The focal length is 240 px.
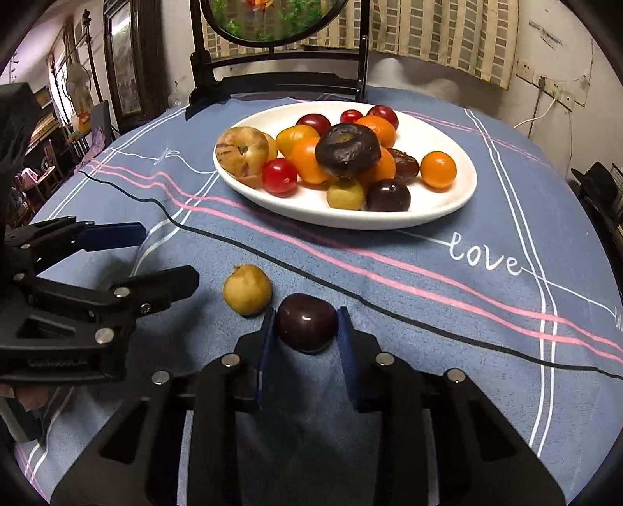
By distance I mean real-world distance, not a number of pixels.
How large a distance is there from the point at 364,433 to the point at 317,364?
44mm

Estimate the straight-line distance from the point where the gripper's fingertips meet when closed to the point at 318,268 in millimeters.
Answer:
33

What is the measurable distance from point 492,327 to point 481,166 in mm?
213

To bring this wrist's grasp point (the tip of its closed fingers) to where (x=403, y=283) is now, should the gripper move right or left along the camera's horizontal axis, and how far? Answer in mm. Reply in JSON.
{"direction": "right", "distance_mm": 56}

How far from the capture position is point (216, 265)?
0.154 meters

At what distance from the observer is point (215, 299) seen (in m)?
0.138

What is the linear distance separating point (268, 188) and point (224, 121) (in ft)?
0.804

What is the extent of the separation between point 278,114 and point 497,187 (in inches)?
11.01

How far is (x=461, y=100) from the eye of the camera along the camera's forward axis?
0.681 metres

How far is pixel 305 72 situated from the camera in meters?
0.344

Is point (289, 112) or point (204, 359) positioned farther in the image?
point (289, 112)

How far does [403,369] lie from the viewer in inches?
2.79

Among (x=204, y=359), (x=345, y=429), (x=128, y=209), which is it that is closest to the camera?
(x=345, y=429)

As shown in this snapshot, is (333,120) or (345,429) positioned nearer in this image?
(345,429)

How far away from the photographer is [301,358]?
4.53 inches

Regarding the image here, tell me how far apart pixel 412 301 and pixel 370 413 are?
0.223 feet

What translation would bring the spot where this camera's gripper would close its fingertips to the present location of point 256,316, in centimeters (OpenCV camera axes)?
(-3.1, -0.1, 0.1)

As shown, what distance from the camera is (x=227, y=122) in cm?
32.2

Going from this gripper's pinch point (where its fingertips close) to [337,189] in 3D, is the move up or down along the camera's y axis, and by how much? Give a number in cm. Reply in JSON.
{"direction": "up", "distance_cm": 7.9}

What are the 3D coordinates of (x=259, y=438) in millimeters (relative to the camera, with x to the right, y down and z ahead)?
(-23, 88, 87)

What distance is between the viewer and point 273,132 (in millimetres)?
262

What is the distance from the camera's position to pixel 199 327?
0.125m

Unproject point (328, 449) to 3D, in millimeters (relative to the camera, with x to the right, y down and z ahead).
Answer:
(9, 91, 84)

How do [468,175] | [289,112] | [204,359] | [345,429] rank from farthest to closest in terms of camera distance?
[289,112], [468,175], [204,359], [345,429]

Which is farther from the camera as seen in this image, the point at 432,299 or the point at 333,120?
the point at 333,120

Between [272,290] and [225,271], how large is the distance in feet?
0.120

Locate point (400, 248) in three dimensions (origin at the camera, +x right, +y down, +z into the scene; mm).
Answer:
(62, -4, 153)
